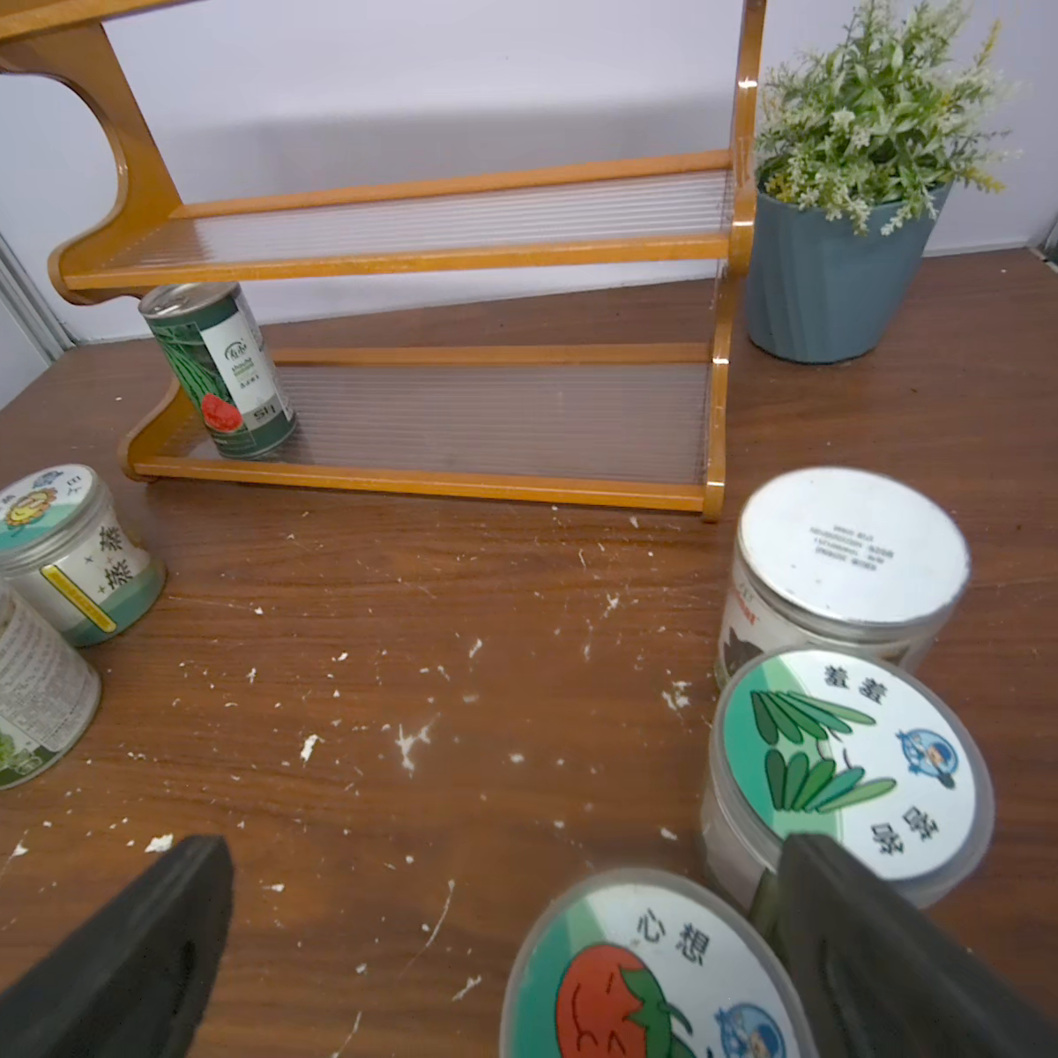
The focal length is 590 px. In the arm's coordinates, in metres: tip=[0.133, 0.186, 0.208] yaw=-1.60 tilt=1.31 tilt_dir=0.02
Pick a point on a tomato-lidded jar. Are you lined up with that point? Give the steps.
Tomato-lidded jar: at (641, 973)
Spot straight below the gripper: (565, 1032)
Error right in the picture ≈ 0.024 m
Error up in the picture ≈ 0.013 m
Picture right, in the arm's axes = (cos(yaw), sin(yaw)) = (cos(-1.60), sin(-1.60)) = (-0.029, -1.000)
Picture up, in the arm's axes = (-sin(yaw), cos(yaw)) = (1.000, -0.029)
Move = error right · picture right + error up · picture up = 0.024 · (-0.029, -1.000) + 0.013 · (1.000, -0.029) = (0.012, -0.024) m
Target = tip + move = (0.133, 0.186) + (0.012, -0.024) = (0.145, 0.162) m
Distance to move = √(0.012² + (-0.024)²) = 0.027 m
Lined up (within 0.02 m)? 0.027 ≥ 0.02, so no
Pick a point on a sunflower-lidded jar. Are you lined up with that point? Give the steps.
Sunflower-lidded jar: at (63, 556)
Spot straight below the gripper: (565, 1032)
Error right in the picture ≈ -0.289 m
Error up in the picture ≈ 0.229 m
Picture right, in the arm's axes = (cos(yaw), sin(yaw)) = (cos(-1.60), sin(-1.60)) = (-0.029, -1.000)
Picture up, in the arm's axes = (-sin(yaw), cos(yaw)) = (1.000, -0.029)
Move = error right · picture right + error up · picture up = -0.289 · (-0.029, -1.000) + 0.229 · (1.000, -0.029) = (0.237, 0.282) m
Target = tip + move = (0.133, 0.186) + (0.237, 0.282) = (0.370, 0.468) m
Distance to move = √(0.237² + 0.282²) = 0.368 m
Lined up (within 0.02 m)? 0.368 ≥ 0.02, so no
